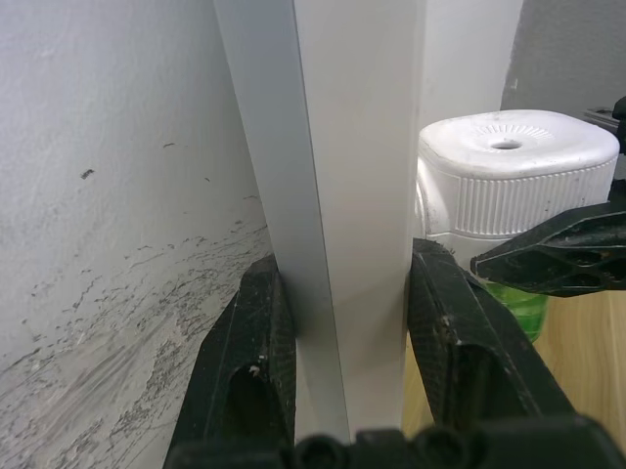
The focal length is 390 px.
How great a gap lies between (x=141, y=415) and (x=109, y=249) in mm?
57

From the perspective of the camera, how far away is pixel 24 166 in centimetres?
7.2

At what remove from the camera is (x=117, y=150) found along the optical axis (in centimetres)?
8.5

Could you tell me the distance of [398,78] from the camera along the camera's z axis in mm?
60

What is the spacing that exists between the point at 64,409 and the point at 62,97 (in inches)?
2.92

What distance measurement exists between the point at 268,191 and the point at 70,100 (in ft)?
0.14

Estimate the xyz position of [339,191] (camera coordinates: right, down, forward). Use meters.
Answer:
(0.005, -0.007, 0.066)

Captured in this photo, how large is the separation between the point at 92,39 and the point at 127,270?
0.05 metres

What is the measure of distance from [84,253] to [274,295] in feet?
0.15

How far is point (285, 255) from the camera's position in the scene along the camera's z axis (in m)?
0.08

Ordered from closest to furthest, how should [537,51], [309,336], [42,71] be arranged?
[42,71] → [309,336] → [537,51]

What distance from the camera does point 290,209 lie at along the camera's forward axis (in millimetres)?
71

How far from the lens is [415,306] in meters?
0.08

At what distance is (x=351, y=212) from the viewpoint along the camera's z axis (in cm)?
6.8

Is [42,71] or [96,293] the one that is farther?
[96,293]

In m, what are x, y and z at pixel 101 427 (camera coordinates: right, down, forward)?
(-0.058, 0.053, 0.104)

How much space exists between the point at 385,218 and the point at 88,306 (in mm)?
73

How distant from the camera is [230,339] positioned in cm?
6.7

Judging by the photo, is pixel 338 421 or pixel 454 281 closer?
pixel 454 281

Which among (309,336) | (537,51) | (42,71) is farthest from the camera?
(537,51)

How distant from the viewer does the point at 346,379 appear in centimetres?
9.5

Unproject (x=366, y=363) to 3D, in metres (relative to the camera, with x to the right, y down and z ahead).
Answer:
(0.013, 0.032, 0.093)

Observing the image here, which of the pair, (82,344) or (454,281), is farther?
(82,344)
